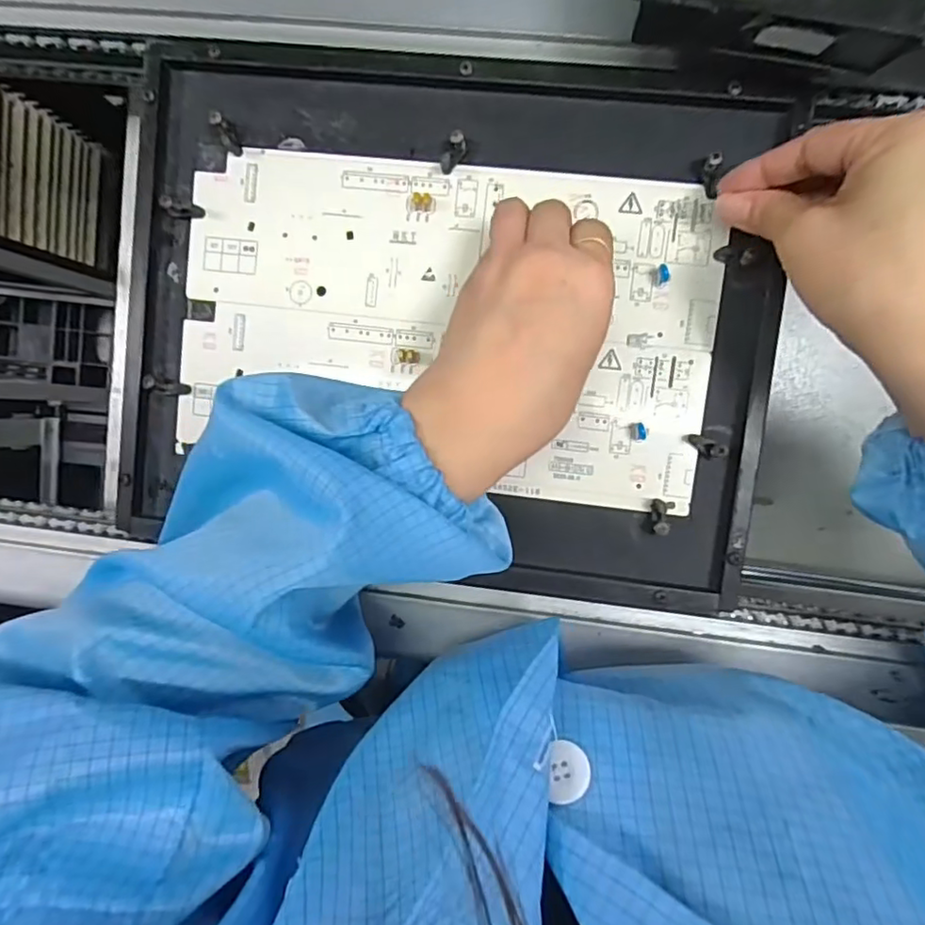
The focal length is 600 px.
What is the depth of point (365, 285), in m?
0.316
